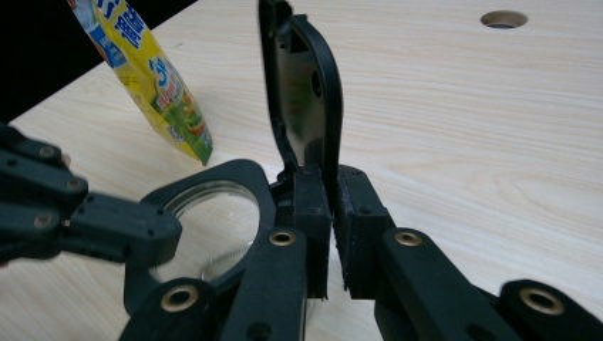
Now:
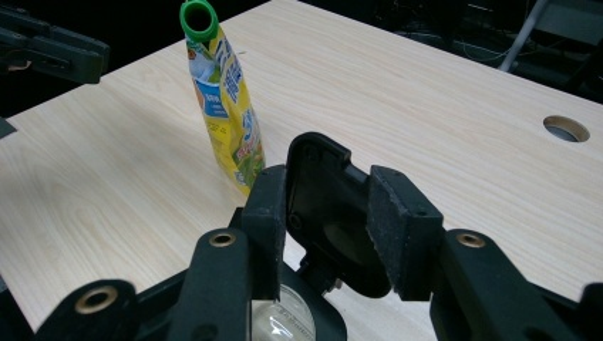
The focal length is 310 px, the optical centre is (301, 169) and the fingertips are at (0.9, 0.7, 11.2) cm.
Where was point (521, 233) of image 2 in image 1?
[472, 115]
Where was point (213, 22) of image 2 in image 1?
out of view
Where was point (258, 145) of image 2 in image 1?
[183, 96]
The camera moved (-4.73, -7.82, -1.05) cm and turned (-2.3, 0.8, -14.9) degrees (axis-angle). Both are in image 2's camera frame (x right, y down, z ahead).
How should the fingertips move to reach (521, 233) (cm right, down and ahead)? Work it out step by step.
In image 1: (472, 115)
Lens distortion: small
Corrected for the turn = (472, 115) rotated by (2.3, -0.8, 14.9) degrees = (477, 148)
Parallax in y = 148 - 233 = -85 px
Pixels from centre = 148 - 169 = -21 px
Depth = (focal length × move down - pixels from centre × move ahead) / parallax = (310 × (-7.82) - (-21) × (-1.05)) / (-85) = (-2424.2 - 22.05) / (-85) = -2446.25 / (-85) = 28.8 cm
Right of the camera ≈ 20.7 cm
Down from the camera ≈ 6.0 cm
Offset = (right, down, depth) - fingertips = (20.7, 6.0, 28.8) - (0.9, 0.7, 11.2) = (19.8, 5.3, 17.6) cm
Would the fingertips close on that exact spot? no
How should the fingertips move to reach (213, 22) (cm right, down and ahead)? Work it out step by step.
In image 1: out of view, so can't triangulate
Depth ≈ 17.9 cm
Right of the camera = (x - centre x) × depth / focal length = (213 - 301) × 17.9 / 310 = -5.1 cm
Down from the camera = (y - centre y) × depth / focal length = (22 - 169) × 17.9 / 310 = -8.5 cm
Offset = (right, down, depth) - fingertips = (-5.1, -8.5, 17.9) - (0.9, 0.7, 11.2) = (-6.0, -9.2, 6.7) cm
Would the fingertips close on that exact spot? no
